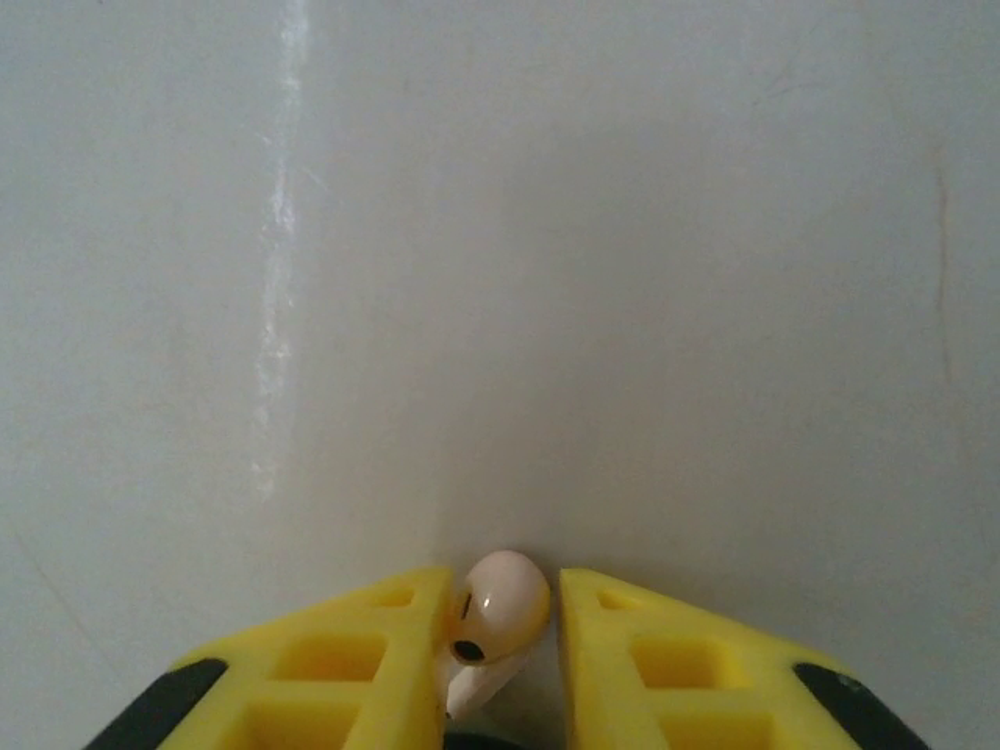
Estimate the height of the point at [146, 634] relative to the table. About 0.0 cm
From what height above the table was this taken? About 8.4 cm
